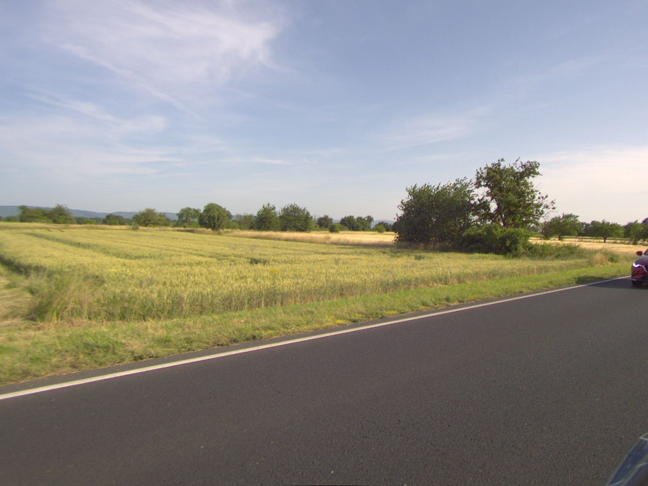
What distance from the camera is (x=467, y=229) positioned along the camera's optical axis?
3908cm

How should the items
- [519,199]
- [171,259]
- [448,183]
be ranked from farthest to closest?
[448,183] → [519,199] → [171,259]

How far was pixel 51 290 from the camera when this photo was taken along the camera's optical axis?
30.8 ft

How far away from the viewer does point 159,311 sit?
29.6ft

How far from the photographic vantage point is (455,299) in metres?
9.64

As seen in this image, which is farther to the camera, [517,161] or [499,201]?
[499,201]

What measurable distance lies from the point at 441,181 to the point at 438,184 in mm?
749

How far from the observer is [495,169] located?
34899mm

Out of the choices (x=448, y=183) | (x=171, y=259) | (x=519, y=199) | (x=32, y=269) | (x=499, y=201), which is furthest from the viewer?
(x=448, y=183)

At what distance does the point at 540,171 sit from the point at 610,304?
30920 mm

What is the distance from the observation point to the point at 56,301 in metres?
8.34

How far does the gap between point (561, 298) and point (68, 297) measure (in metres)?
11.5

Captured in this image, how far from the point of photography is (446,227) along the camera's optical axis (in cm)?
4023

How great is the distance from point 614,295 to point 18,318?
14317 mm

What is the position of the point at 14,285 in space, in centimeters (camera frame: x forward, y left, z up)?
(1281, 972, -128)

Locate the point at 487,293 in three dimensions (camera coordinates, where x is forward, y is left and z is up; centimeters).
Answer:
(1065, -435, -129)

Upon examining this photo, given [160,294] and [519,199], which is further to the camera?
[519,199]

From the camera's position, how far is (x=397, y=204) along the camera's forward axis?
4681 cm

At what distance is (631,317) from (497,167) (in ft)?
95.5

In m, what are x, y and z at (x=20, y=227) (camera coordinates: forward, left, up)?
(63.75, 47.64, 2.37)

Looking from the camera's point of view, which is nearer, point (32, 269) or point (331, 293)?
point (331, 293)

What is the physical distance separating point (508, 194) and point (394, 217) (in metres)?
16.8

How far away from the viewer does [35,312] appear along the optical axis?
8860 millimetres
